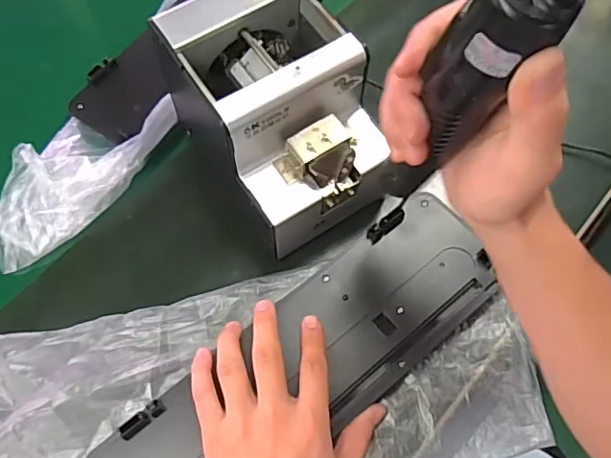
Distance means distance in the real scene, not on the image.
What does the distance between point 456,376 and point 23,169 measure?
0.41m

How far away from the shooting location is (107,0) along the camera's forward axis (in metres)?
1.21

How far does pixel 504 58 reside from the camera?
0.24 metres

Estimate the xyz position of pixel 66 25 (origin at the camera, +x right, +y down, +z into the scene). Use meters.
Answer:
(-0.521, -0.444, 1.193)

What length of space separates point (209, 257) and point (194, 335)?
0.258ft

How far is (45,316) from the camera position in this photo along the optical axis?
0.47 metres

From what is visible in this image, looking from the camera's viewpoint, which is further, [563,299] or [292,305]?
[292,305]

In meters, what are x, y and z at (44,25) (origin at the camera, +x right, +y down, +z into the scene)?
(-0.555, -0.433, 1.162)

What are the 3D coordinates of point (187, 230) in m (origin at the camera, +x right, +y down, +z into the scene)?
(-0.110, 0.001, 0.512)

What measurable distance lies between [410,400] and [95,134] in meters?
0.39

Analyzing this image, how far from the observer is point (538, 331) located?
37.1 centimetres

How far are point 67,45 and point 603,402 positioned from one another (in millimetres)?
1229

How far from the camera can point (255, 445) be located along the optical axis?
0.38m

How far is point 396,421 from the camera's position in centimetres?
43.9

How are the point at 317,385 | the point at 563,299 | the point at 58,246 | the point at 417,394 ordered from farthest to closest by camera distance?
the point at 58,246, the point at 417,394, the point at 317,385, the point at 563,299

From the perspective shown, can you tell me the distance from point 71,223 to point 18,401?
0.16 metres

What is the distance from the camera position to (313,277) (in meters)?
0.48

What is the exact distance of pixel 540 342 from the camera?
37.7cm

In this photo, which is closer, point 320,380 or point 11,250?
point 320,380

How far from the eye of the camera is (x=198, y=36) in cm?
41.8

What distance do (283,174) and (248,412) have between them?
0.602 ft

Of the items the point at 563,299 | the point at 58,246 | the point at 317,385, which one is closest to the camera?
the point at 563,299

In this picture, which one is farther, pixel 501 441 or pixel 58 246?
pixel 58 246
